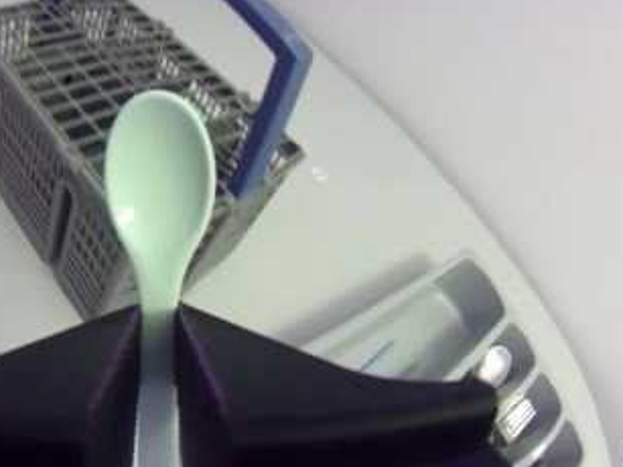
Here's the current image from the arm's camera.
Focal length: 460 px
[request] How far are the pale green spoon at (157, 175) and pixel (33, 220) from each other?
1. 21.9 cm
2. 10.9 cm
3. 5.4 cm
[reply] 1. 21.9 cm
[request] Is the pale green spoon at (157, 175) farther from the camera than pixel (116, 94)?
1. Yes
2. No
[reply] 2. No
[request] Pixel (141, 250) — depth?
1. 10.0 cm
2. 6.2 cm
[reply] 1. 10.0 cm
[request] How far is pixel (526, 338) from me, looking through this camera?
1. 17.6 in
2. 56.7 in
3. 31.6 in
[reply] 1. 17.6 in
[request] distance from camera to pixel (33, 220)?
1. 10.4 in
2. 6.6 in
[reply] 1. 10.4 in
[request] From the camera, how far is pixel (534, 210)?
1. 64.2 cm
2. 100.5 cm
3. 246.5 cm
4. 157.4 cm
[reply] 1. 64.2 cm
